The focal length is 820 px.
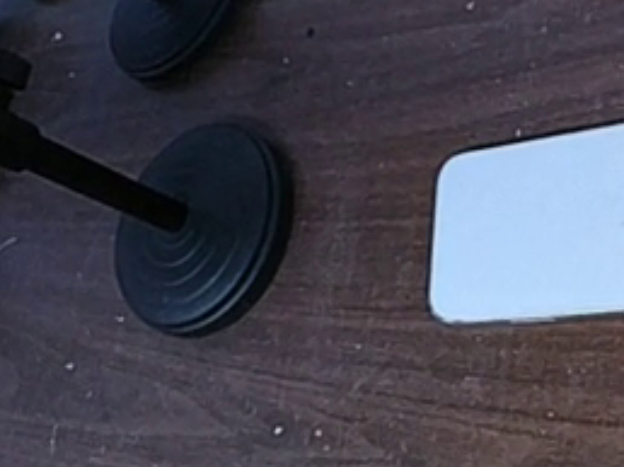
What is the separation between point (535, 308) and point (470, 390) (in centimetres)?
4.0

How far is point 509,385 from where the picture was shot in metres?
0.29

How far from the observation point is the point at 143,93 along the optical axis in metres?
0.50

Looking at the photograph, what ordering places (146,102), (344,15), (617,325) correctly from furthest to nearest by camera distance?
(146,102)
(344,15)
(617,325)

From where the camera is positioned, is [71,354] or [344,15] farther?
[71,354]

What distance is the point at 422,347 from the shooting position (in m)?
0.32

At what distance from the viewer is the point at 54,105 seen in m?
0.57

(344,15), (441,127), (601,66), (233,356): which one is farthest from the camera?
(344,15)

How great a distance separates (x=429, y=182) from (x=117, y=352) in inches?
7.76

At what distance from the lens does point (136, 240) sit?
16.70 inches

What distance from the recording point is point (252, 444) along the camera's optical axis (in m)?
0.36

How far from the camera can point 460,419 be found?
30.3 cm

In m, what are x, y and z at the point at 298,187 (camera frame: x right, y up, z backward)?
(-0.006, 0.022, -0.391)

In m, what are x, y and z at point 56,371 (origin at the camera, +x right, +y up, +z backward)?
(-0.147, -0.083, -0.461)

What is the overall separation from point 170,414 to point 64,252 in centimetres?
15.1

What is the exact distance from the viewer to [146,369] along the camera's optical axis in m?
0.42

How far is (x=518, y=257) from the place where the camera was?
11.86 inches

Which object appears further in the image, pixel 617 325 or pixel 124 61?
pixel 124 61

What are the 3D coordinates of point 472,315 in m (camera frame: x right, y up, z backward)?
(0.060, -0.032, -0.307)

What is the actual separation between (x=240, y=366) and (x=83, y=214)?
174 millimetres

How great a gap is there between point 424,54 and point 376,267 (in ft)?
0.33

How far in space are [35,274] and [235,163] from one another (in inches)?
7.37
